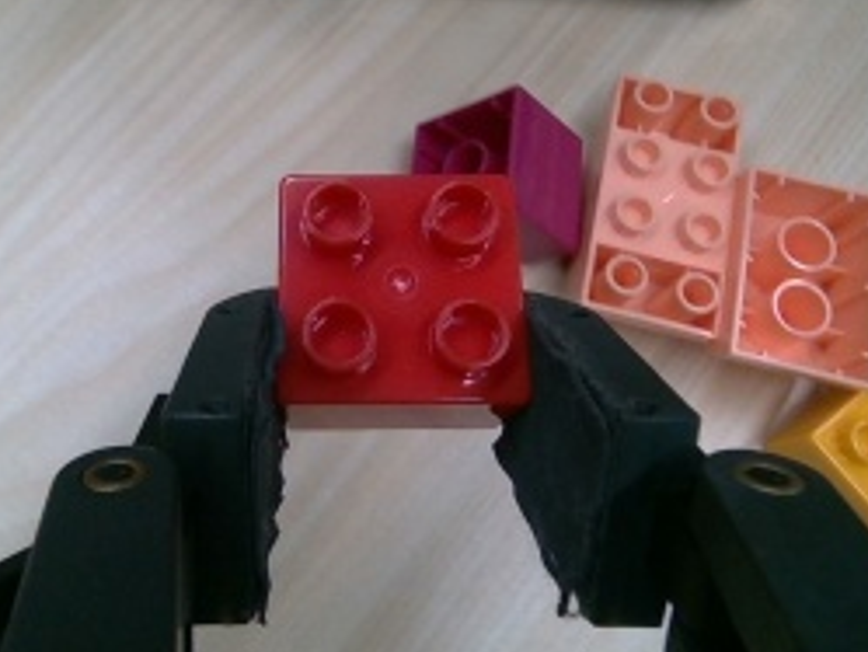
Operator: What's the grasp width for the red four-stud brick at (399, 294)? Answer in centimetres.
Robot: Roughly 3.1cm.
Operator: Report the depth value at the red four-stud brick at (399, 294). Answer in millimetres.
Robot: Roughly 101mm.
